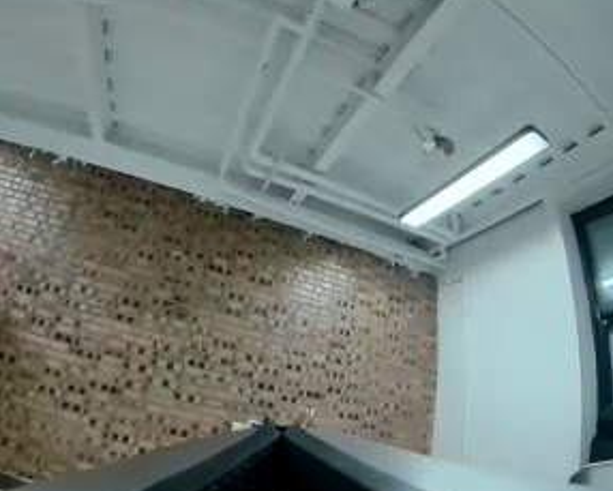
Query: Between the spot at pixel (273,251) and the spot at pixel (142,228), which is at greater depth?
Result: The spot at pixel (273,251).
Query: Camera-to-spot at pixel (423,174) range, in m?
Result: 2.6 m.
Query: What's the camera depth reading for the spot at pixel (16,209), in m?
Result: 1.8 m.
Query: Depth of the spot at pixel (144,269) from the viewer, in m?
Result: 2.1 m.
